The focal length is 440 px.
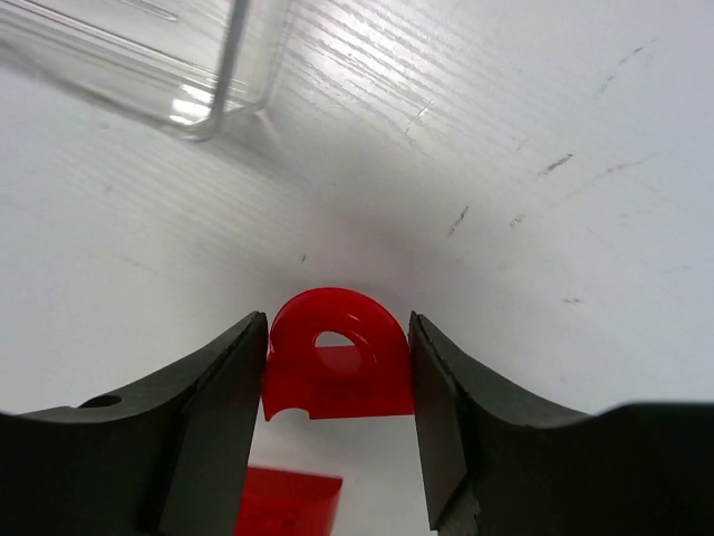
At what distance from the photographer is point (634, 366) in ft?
0.667

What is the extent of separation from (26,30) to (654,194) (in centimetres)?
24.7

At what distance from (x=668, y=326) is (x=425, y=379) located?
0.145 meters

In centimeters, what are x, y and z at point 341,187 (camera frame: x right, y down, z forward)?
(-0.6, -3.5, 17.4)

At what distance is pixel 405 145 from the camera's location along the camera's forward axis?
6.67 inches

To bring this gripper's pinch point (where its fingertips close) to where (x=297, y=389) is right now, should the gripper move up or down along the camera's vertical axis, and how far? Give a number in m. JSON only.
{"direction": "down", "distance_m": 0.020}

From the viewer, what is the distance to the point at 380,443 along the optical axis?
0.706 ft

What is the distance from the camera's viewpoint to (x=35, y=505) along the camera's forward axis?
47 millimetres

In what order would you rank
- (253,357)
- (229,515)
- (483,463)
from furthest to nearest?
(253,357) > (229,515) > (483,463)

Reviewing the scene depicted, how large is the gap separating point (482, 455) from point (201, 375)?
2.24 inches

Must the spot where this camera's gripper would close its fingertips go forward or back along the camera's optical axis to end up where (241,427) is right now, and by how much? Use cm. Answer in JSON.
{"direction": "back", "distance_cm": 3.4}

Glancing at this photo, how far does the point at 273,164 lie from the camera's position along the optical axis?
171 mm

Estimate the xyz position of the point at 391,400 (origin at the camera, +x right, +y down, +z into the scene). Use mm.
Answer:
(11, 41, 141)

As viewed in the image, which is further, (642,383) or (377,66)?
(642,383)

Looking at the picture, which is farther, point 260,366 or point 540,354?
point 540,354

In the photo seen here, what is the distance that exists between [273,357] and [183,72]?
10.9 centimetres

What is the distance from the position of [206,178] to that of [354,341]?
9.0cm

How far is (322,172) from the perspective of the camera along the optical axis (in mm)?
172

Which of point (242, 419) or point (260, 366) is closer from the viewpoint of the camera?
point (242, 419)

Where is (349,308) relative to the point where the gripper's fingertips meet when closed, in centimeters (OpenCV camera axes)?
(0.4, -0.6, -1.3)

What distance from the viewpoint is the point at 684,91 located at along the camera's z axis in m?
0.164

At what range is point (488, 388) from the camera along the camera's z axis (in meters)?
0.085

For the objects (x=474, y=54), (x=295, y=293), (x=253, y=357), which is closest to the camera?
(x=253, y=357)

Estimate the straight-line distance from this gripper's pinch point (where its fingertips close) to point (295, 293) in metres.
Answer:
0.045

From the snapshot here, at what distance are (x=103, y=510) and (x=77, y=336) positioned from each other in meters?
0.163

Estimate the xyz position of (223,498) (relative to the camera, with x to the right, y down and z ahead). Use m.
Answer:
(-0.031, 0.052, 0.101)

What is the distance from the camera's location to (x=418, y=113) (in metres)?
0.166
